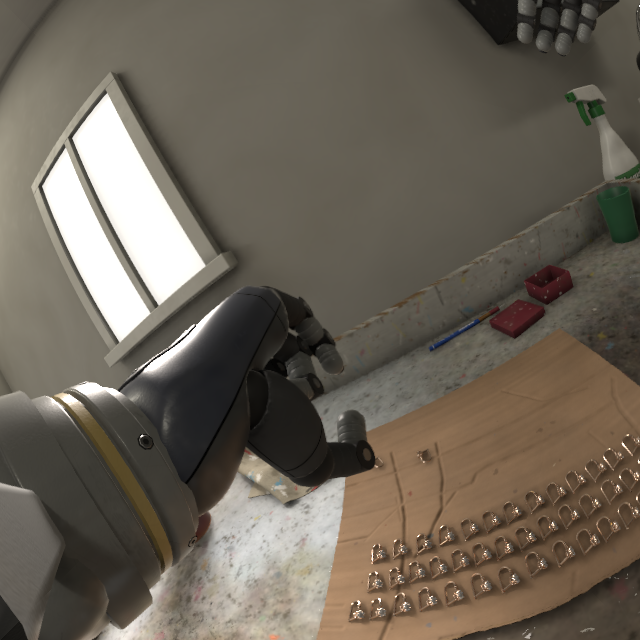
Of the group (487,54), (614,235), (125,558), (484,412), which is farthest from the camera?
(487,54)

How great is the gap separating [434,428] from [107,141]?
3.071 feet

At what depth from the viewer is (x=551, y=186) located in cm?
48.5

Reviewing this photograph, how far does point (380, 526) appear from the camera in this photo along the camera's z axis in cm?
19.4

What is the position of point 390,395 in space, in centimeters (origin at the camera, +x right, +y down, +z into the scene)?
(8.8, 9.5, 36.6)

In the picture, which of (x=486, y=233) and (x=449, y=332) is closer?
(x=449, y=332)

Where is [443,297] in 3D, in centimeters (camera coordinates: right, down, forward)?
(17.6, -3.2, 40.6)

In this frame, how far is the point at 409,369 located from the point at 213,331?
339 mm

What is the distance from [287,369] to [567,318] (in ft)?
1.008

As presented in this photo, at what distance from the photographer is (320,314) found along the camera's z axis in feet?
2.134

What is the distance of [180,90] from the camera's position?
51.9 cm

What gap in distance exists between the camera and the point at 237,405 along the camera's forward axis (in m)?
0.083

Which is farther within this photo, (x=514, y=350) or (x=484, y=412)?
(x=514, y=350)

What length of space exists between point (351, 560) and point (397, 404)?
0.194 meters

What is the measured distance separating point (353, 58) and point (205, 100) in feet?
1.105

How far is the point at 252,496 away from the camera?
0.320 m

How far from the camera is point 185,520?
0.056 metres

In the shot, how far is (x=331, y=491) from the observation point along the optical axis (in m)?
0.266

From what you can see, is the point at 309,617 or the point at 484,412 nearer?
the point at 309,617

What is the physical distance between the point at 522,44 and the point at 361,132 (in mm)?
490

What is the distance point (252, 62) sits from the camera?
48.6 cm

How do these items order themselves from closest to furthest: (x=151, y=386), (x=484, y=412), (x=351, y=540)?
(x=151, y=386)
(x=351, y=540)
(x=484, y=412)

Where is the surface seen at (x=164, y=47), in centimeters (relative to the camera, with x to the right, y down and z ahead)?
(-39.7, -69.6, 47.7)
